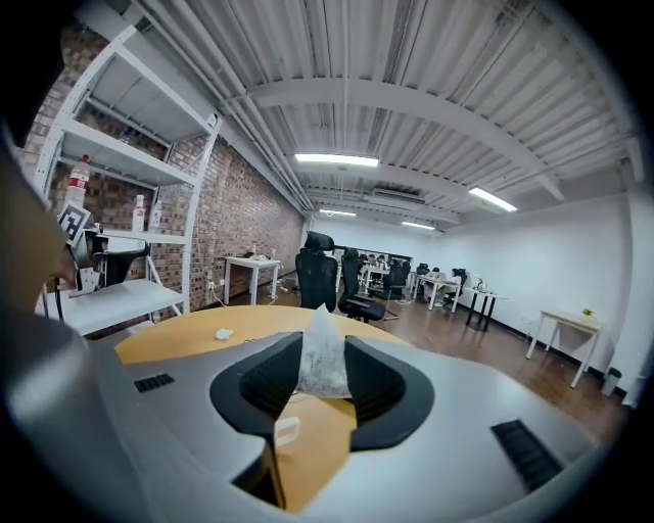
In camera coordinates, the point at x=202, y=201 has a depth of 1.46 meters.
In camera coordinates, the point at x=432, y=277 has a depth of 3.68 meters.
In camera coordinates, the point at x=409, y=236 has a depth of 4.47 meters.
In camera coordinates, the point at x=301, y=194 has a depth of 3.83 meters.
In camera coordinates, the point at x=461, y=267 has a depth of 3.59 meters.
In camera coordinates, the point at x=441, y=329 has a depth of 2.17 meters.
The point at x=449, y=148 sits 1.64 meters from the camera.
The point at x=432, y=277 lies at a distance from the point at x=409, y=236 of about 1.47 meters.
